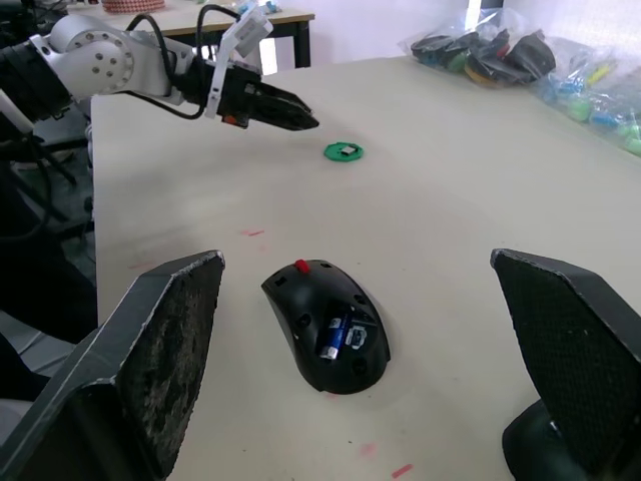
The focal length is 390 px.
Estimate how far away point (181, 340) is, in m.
0.07
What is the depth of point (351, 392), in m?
0.22
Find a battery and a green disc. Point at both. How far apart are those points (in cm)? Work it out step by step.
Battery: pixel (337, 330), depth ≈ 22.8 cm
Green disc: pixel (342, 150), depth ≈ 46.1 cm
Offset in the image plane ≈ 16.0 cm
Depth offset = 46.1 - 22.8 = 23.3 cm
Straight-line distance = √(offset in the image plane² + depth offset²) = √(16.0² + 23.3²) = 28.3 cm
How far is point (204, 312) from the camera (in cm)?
8.9
